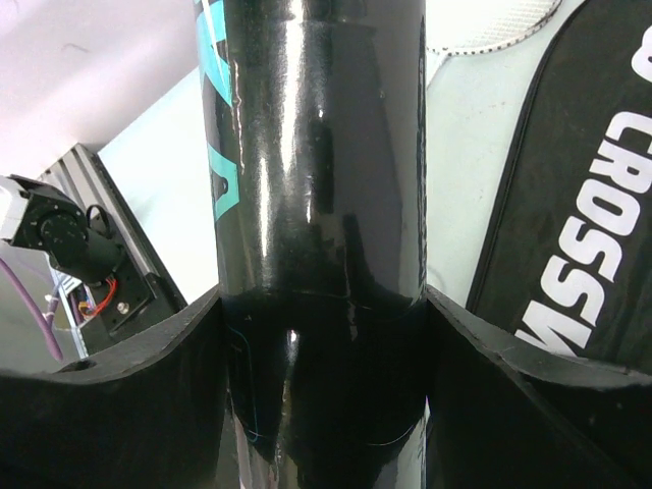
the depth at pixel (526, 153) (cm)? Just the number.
40.4
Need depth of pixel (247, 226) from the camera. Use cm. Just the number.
10.5
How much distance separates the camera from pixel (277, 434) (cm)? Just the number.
11.1
